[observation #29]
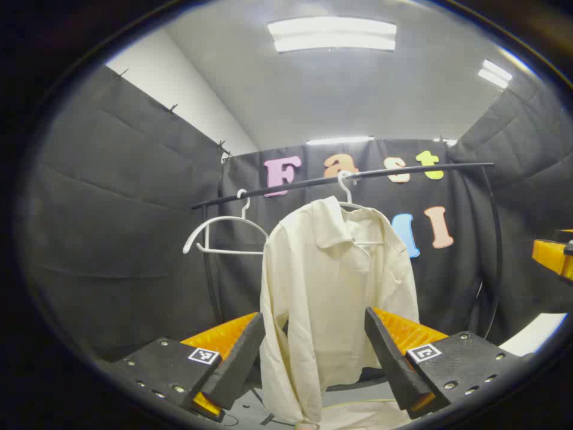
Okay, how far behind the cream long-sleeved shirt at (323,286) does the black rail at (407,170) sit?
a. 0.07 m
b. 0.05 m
a. 0.07 m
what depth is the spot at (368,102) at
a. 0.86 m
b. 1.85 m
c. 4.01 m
b. 1.85 m
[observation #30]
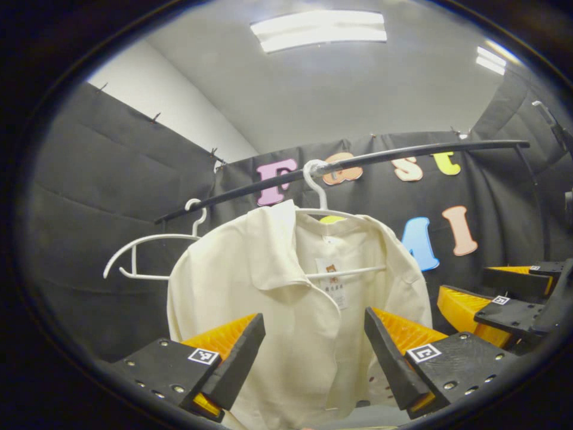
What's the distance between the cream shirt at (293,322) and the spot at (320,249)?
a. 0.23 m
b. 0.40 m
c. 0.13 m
c. 0.13 m
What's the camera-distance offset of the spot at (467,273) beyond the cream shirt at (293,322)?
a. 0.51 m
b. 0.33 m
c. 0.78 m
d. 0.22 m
b. 0.33 m
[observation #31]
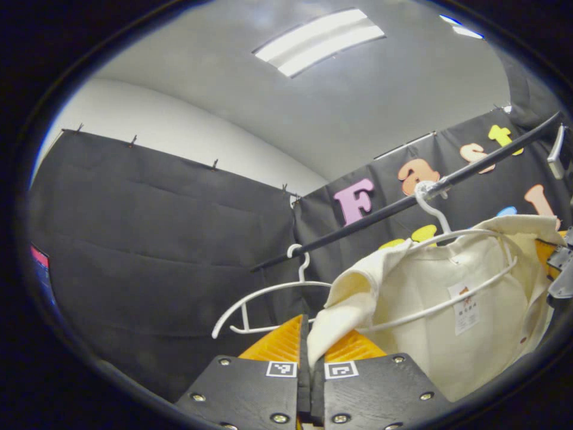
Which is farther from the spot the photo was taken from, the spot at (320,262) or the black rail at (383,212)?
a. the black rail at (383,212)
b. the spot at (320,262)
b. the spot at (320,262)
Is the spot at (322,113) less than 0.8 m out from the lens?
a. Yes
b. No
b. No
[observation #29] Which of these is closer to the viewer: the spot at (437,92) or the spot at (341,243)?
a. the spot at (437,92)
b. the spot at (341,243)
b. the spot at (341,243)
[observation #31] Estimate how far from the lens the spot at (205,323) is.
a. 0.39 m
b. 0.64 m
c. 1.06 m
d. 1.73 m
b. 0.64 m
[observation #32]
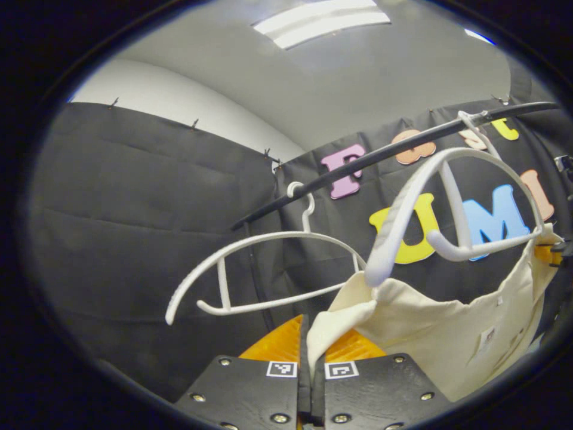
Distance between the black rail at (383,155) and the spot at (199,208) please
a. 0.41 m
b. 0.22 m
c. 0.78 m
c. 0.78 m
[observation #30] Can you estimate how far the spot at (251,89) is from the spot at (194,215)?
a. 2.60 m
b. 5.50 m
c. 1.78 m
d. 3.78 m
c. 1.78 m
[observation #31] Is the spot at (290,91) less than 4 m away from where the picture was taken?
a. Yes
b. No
a. Yes
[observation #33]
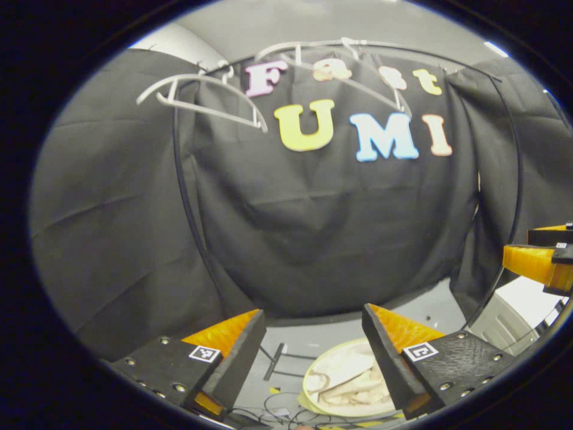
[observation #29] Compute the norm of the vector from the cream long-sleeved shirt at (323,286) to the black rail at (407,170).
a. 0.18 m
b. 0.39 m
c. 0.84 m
b. 0.39 m
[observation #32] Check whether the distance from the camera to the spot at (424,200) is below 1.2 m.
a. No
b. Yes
b. Yes
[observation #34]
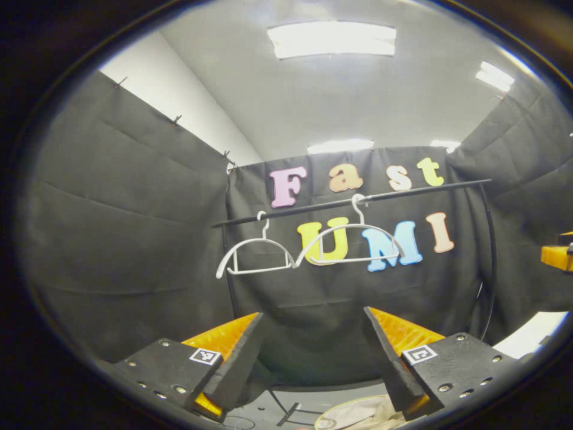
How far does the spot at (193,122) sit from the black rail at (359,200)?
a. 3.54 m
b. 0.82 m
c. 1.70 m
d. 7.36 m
c. 1.70 m
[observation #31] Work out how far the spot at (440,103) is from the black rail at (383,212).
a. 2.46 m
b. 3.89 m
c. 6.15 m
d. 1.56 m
a. 2.46 m
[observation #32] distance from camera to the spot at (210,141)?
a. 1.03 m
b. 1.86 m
a. 1.03 m
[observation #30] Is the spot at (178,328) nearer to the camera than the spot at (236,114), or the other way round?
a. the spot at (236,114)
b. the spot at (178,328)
b. the spot at (178,328)
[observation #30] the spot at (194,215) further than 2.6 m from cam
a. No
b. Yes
a. No
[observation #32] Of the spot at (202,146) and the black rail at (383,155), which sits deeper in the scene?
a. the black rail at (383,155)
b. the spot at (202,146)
b. the spot at (202,146)
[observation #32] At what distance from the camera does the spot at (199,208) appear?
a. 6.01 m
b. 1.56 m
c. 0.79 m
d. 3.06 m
c. 0.79 m
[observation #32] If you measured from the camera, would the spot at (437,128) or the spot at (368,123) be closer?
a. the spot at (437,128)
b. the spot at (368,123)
a. the spot at (437,128)
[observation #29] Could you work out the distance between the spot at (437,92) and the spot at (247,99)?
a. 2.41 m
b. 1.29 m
a. 2.41 m
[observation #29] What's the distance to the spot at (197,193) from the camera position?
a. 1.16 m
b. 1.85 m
a. 1.16 m
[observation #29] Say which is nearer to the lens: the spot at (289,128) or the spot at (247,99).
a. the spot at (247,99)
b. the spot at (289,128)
a. the spot at (247,99)
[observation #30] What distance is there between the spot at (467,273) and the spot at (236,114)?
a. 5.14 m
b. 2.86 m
b. 2.86 m
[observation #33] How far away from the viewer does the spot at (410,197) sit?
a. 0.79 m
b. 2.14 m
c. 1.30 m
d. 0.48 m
a. 0.79 m
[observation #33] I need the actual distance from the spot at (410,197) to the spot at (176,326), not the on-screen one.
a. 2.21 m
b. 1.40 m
b. 1.40 m
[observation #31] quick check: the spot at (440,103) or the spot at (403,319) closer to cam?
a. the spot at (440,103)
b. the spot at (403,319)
b. the spot at (403,319)
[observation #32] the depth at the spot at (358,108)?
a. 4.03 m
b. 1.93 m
b. 1.93 m
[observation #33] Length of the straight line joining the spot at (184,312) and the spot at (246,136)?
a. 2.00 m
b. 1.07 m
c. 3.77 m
b. 1.07 m
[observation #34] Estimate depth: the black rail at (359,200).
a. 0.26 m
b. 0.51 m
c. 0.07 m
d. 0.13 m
b. 0.51 m
